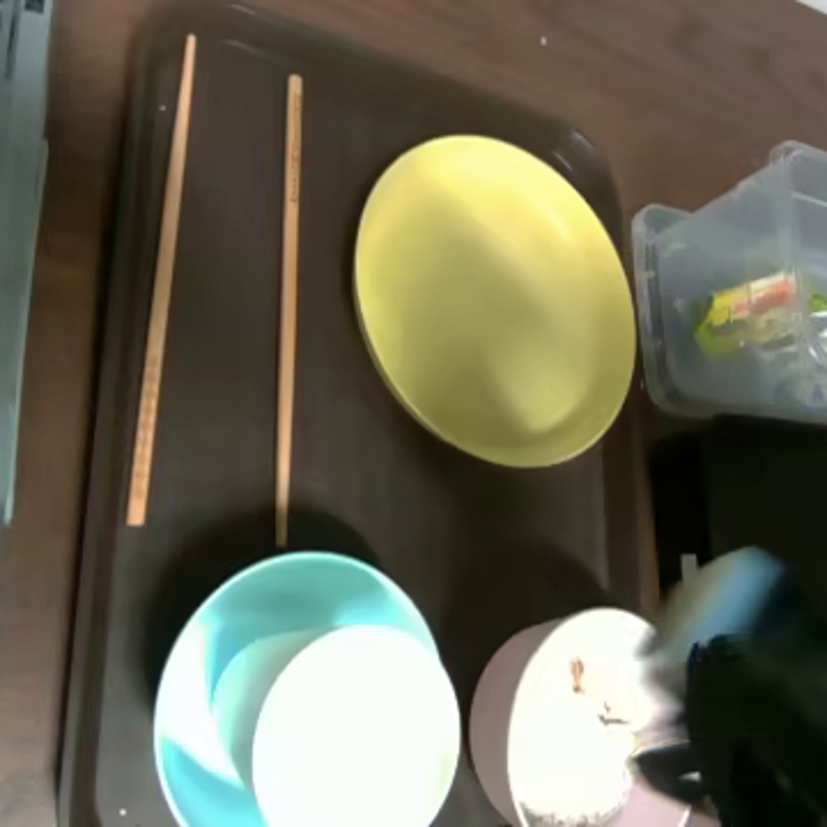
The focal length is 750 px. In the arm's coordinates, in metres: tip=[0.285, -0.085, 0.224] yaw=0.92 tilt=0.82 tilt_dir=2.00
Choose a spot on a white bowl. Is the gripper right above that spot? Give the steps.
White bowl: pixel (352, 724)
Spot straight below the gripper: (72, 625)
Error right in the picture: about 0.080 m
Error up in the picture: about -0.029 m
Picture right, in the arm's axes = (cos(yaw), sin(yaw)) = (cos(0.92), sin(0.92)) = (0.606, 0.796)
Picture up, in the arm's axes = (-sin(yaw), cos(yaw)) = (-0.796, 0.606)
Move = error right * picture right + error up * picture up = 0.080 * (0.606, 0.796) + (-0.029) * (-0.796, 0.606) = (0.072, 0.046) m
New position = tip + move = (0.285, -0.085) + (0.072, 0.046) = (0.357, -0.039) m
Length of the move = sqrt(0.072^2 + 0.046^2) = 0.085 m
Lined up (within 0.02 m)? 0.085 >= 0.02, so no
